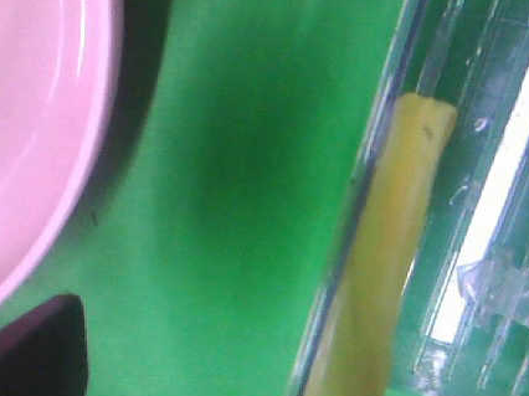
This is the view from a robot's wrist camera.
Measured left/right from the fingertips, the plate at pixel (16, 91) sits 8.0 cm to the left.
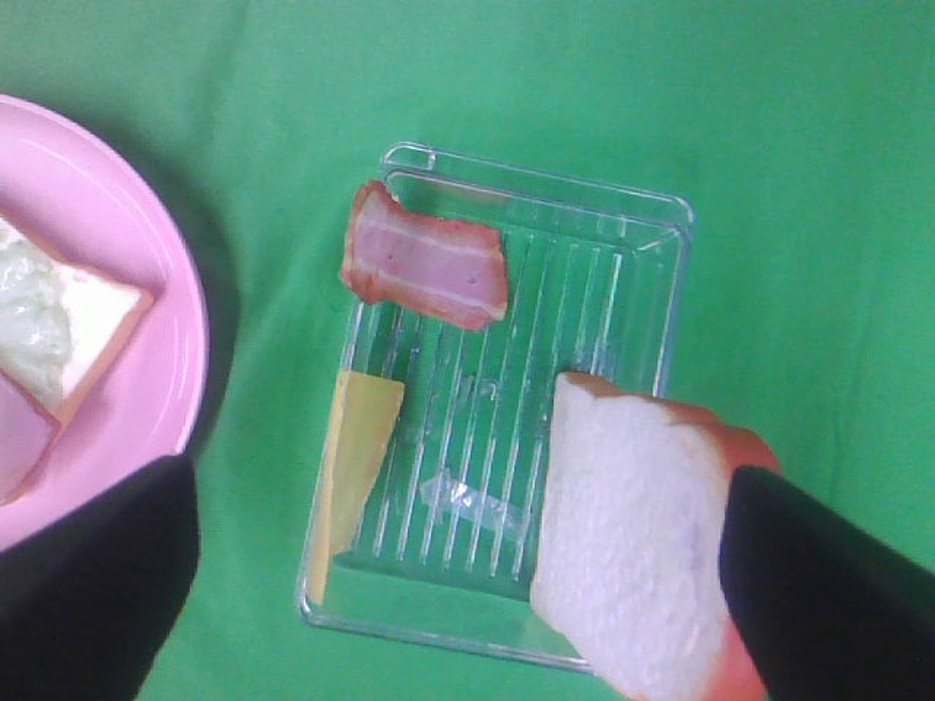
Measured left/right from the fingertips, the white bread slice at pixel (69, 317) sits 16.6 cm to the left.
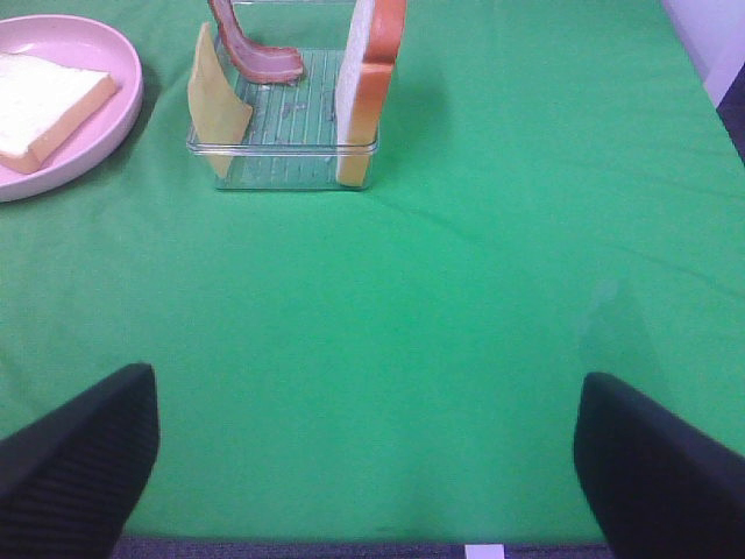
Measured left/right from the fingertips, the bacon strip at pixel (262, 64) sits 8.6 cm to the left.
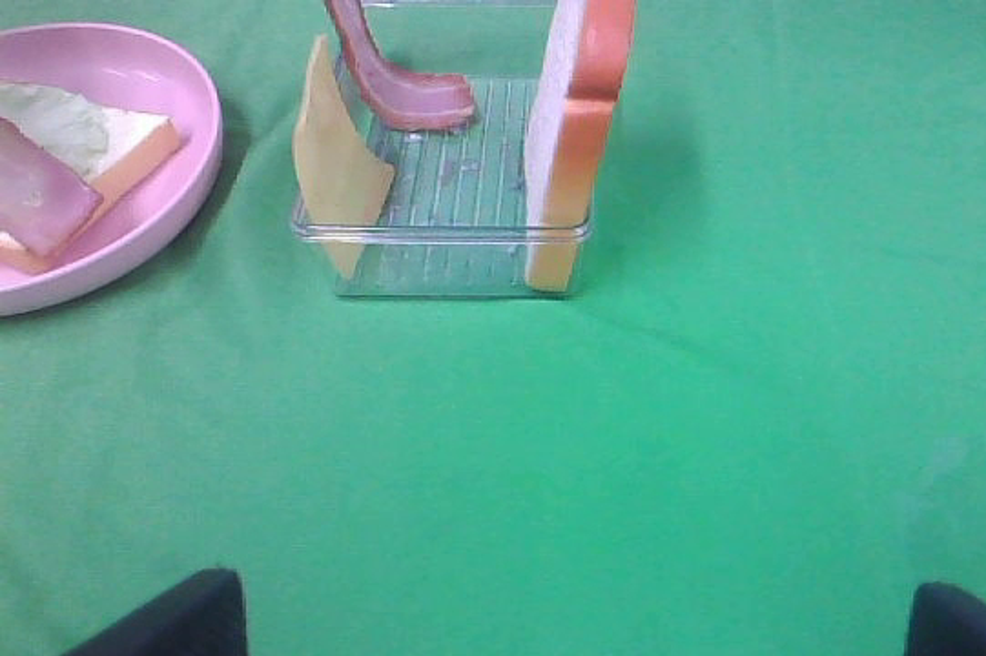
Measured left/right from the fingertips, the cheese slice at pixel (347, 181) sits 10.5 cm to the left.
